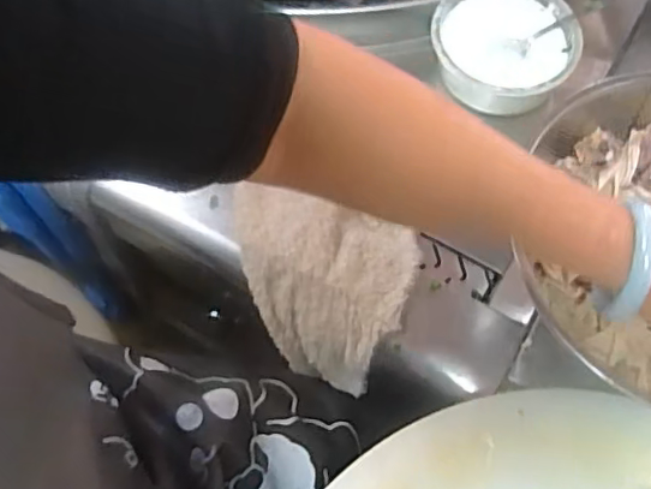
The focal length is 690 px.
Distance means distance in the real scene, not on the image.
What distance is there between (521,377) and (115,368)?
300 mm

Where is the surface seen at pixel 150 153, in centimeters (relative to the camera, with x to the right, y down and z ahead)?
(-7.4, -3.9, 30.4)

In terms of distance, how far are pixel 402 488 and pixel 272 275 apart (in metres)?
0.19

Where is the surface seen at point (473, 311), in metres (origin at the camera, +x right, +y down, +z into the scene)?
(0.123, 0.056, 0.557)

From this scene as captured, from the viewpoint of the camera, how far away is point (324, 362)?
1.890ft

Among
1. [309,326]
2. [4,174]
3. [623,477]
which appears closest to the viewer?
[4,174]

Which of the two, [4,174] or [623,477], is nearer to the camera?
[4,174]

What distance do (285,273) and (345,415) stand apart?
0.441 ft

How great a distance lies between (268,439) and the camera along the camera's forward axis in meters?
0.53

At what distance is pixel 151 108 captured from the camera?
11.43 inches

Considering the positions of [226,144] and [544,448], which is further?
[544,448]

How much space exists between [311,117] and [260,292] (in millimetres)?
252

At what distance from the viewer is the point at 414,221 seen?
36.7cm

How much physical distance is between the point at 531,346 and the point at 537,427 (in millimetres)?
82

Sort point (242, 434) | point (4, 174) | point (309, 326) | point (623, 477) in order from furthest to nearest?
point (309, 326), point (242, 434), point (623, 477), point (4, 174)

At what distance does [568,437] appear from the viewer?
459 millimetres

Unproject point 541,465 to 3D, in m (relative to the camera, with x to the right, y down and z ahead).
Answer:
(0.148, 0.151, 0.457)

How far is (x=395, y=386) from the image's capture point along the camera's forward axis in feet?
1.95

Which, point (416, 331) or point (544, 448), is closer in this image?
point (544, 448)

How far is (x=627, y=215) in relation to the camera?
370mm

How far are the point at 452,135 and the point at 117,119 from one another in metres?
0.16

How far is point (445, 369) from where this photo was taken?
53.8 cm

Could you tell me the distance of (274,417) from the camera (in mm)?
539
